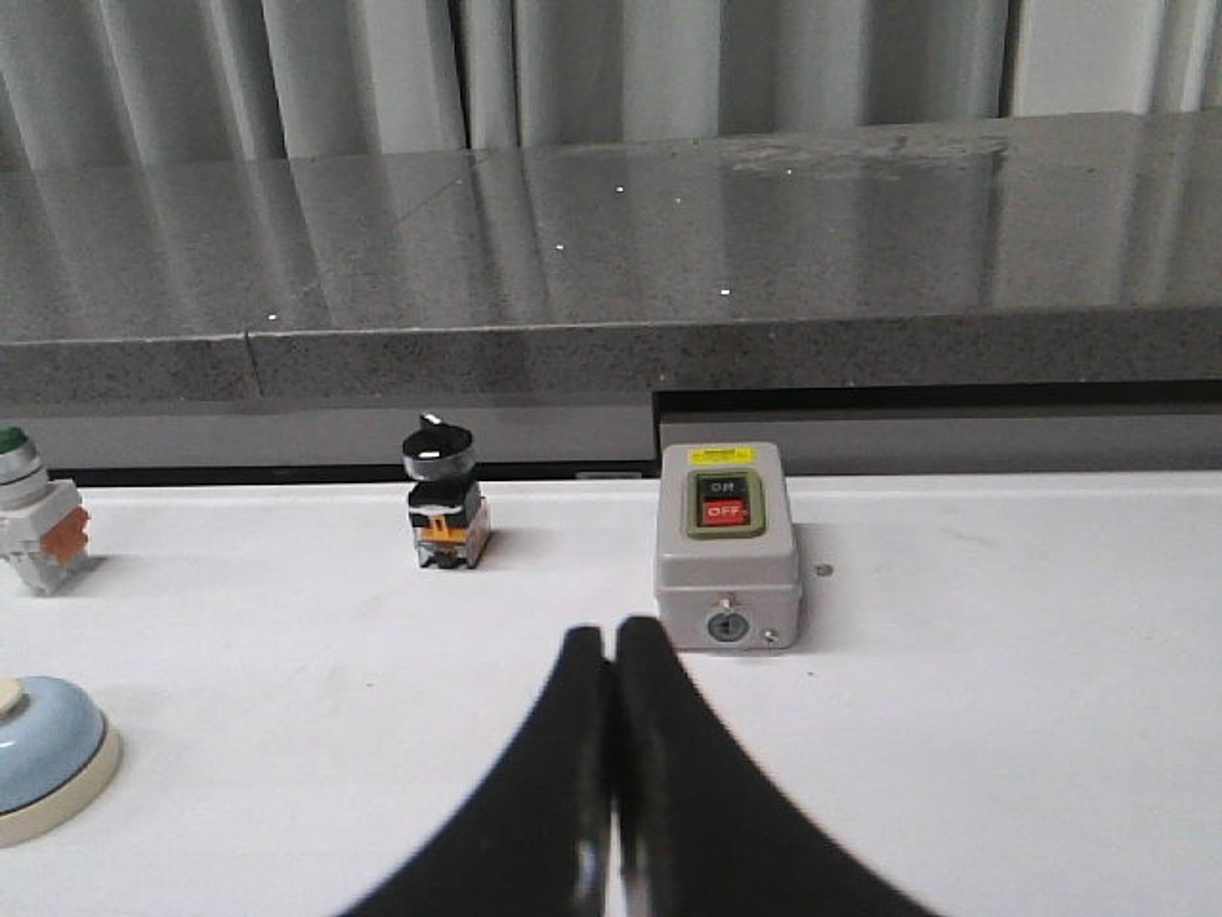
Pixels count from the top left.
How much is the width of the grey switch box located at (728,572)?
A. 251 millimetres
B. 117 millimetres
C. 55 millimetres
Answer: C.
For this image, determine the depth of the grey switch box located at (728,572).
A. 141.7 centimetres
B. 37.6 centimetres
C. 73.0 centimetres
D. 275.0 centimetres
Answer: B.
